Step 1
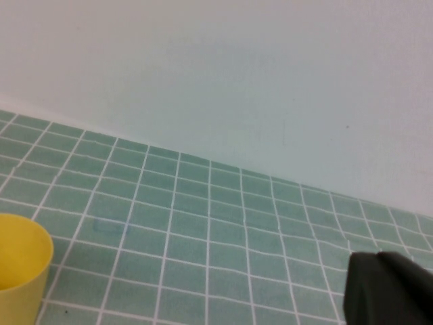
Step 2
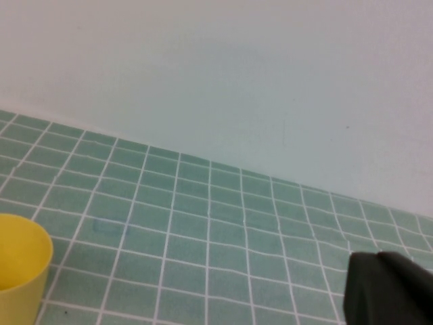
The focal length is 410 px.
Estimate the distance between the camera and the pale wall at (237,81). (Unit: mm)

574 mm

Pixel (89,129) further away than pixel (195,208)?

Yes

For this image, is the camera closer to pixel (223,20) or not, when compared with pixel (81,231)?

No

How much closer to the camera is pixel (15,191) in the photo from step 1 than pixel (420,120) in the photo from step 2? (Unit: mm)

126 mm

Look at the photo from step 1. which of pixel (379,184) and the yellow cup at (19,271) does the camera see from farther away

Pixel (379,184)

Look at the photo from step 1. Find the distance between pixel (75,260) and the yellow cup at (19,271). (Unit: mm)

69 mm

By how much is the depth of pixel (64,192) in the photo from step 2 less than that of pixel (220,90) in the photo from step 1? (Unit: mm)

94 mm

